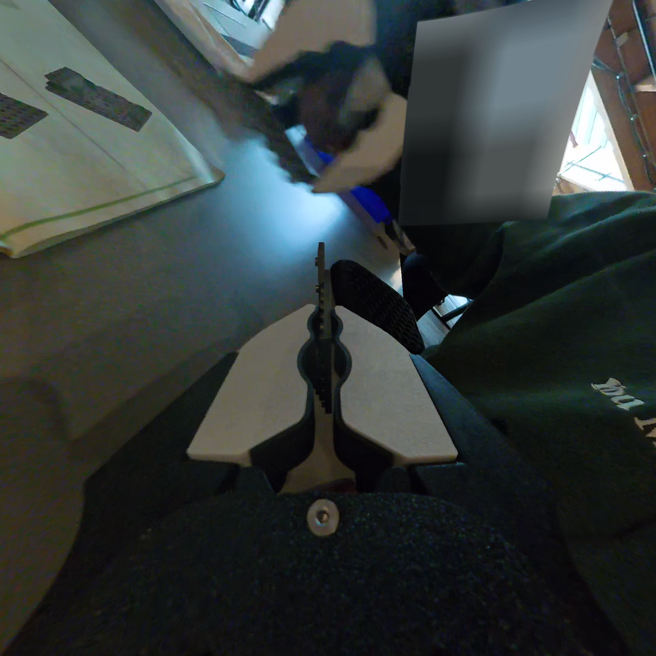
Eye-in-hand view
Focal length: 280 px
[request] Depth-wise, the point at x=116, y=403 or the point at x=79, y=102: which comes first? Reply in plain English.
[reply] It looks like the point at x=116, y=403 is nearer.
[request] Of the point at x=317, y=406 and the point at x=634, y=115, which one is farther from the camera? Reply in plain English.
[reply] the point at x=634, y=115
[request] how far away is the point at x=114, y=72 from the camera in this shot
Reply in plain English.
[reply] Maybe 238 millimeters.
